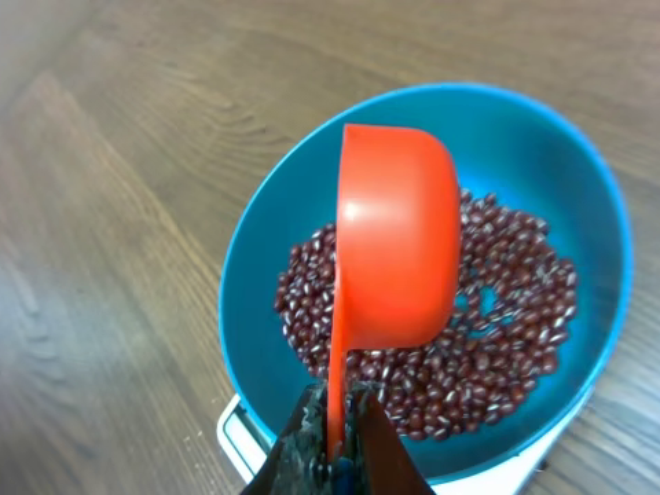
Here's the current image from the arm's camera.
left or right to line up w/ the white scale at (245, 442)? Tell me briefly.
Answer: Left, as far as I can tell.
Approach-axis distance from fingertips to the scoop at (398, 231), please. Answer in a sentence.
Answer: I'd say 2.1 cm.
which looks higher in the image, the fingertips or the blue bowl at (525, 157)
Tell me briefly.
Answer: In the image, the blue bowl at (525, 157) appears higher than the fingertips.
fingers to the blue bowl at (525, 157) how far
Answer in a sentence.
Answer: Distance is 15.1 cm.
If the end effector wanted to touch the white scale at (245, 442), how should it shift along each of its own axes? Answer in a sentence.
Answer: It's 6.3 cm left, 14.7 cm down and 12.1 cm forward.
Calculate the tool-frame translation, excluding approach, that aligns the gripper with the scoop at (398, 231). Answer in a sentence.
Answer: The alignment correction needed for the scoop at (398, 231) in the gripper's own frame is 1.1 cm right and 3.2 cm up.
